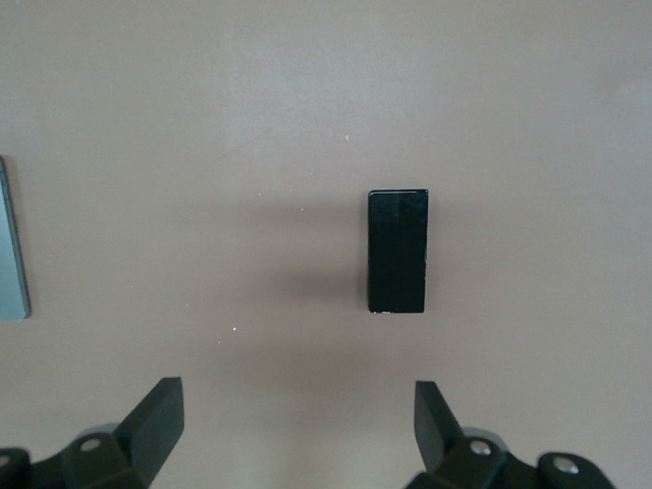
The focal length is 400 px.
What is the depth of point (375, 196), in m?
0.47
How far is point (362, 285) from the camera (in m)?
0.51
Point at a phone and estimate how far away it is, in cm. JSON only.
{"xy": [396, 251], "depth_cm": 48.5}
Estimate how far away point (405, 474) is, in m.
0.58
